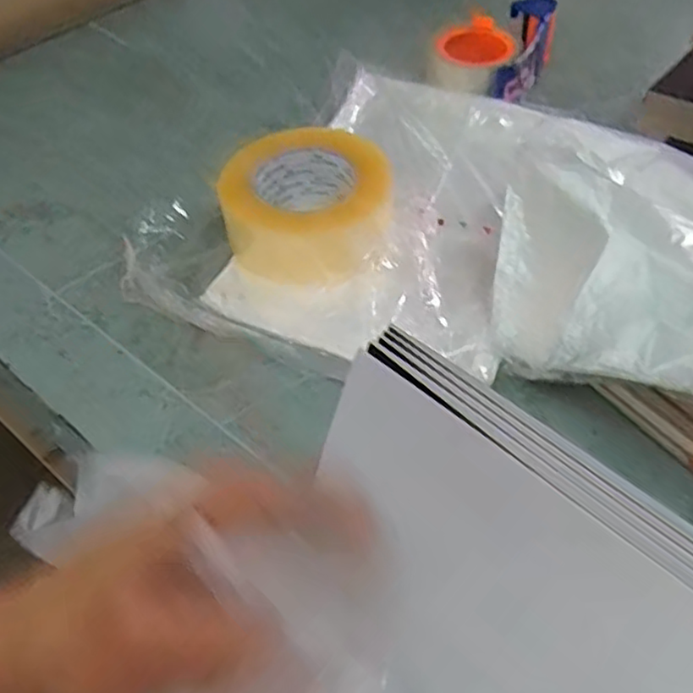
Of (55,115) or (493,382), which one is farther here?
(55,115)

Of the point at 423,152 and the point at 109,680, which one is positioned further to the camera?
the point at 423,152

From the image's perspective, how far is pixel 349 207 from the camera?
1.685ft

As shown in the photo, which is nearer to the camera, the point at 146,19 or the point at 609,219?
the point at 609,219

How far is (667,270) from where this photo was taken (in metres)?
0.38

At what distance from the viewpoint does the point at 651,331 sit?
38.6cm

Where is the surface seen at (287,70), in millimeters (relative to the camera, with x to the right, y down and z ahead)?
(-68, -316, 774)

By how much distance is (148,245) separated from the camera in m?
0.54

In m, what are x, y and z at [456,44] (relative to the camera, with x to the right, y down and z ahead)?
(0.110, -0.302, 0.675)

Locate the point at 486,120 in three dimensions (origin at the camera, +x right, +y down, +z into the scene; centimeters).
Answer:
(13.4, -21.5, 64.4)

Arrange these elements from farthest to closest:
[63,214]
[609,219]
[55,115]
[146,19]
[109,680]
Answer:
[146,19], [55,115], [63,214], [609,219], [109,680]

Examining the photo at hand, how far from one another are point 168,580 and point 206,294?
356 mm

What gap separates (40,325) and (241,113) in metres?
0.33

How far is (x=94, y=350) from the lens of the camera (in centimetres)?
49.5

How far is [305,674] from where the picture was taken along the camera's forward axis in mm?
181

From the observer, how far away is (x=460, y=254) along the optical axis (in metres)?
0.53

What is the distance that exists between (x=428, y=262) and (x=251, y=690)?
361 mm

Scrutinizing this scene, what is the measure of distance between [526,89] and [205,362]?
1.414 ft

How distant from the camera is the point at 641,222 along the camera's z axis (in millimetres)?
394

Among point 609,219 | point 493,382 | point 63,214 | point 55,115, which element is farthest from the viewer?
point 55,115

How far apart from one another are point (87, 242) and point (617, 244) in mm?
419

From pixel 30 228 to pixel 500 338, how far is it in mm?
407

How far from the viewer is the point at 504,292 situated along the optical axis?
1.556ft
